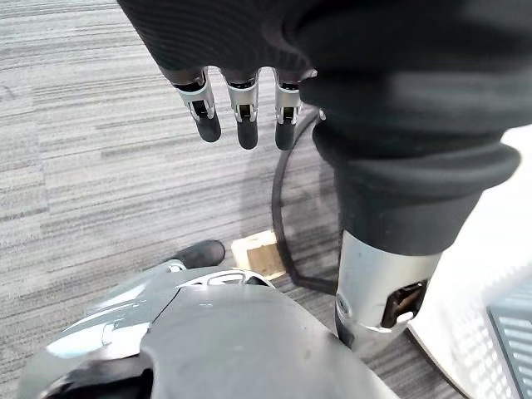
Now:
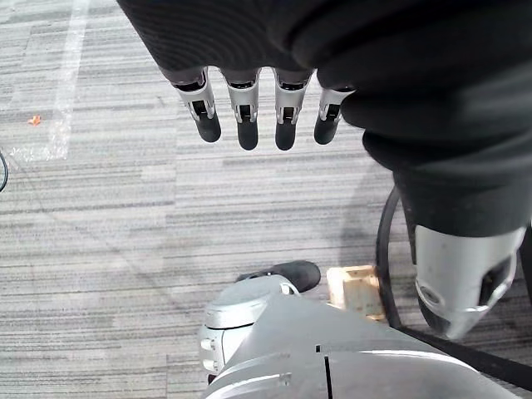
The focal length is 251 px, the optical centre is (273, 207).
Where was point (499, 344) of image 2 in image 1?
hidden
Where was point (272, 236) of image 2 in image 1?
[171, 223]
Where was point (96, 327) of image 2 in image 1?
out of view
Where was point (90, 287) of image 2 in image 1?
out of view
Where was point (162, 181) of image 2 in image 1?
[27, 187]
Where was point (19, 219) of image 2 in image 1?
out of view
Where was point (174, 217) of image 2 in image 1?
[52, 225]
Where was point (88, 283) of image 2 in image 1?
out of view
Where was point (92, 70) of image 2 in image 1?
out of view
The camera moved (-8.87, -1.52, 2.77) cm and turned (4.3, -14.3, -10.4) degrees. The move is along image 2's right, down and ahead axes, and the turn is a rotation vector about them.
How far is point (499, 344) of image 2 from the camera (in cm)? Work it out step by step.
In image 1: hidden, so can't triangulate
Depth by eye ≈ 52.1 cm
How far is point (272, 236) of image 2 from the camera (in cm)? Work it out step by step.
In image 1: (171, 223)
Lens distortion: small
Corrected for the turn = (171, 223) rotated by (-4.3, 14.3, 10.4) degrees = (235, 228)
Shift in x = 235 - 272 = -37 px
Pixels from centre = 235 - 273 = -38 px
Depth = (focal length · move right - pixels from centre · move ahead) / shift = (251 · (-8.87) - (-38) · 2.77) / (-37) = (-2226.37 - (-105.26)) / (-37) = -2121.11 / (-37) = 57.3 cm
